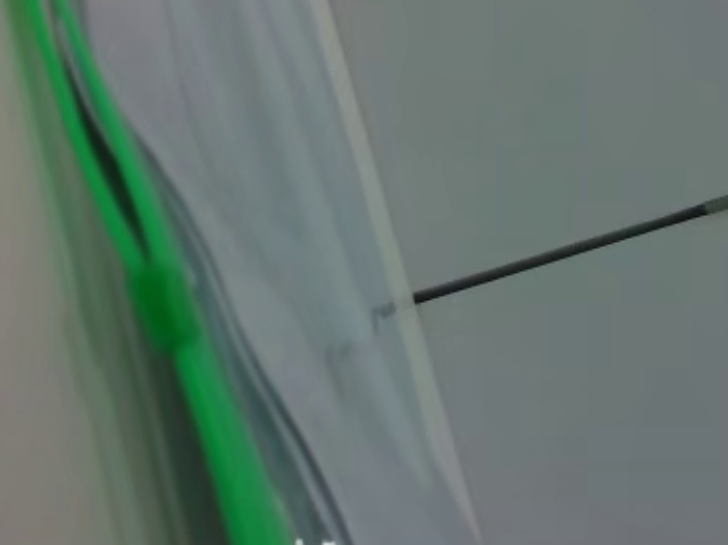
i need the depth for point column 685, row 444
In inches, please. 17.3 inches
Estimate depth: point column 473, row 349. In inches, please. 18.1 inches
What's the depth to point column 650, row 121? In inches, please. 17.7 inches
Using depth, how far is point column 561, row 13 from point column 473, row 349? In inches, please. 5.1 inches
Say the depth of point column 548, row 512. In inches, please. 17.6 inches
Distance between point column 685, row 444 and point column 650, row 121 please
In inches, please. 4.6 inches
Estimate how far from the lens point column 548, row 469 is. In inches, please. 17.7 inches
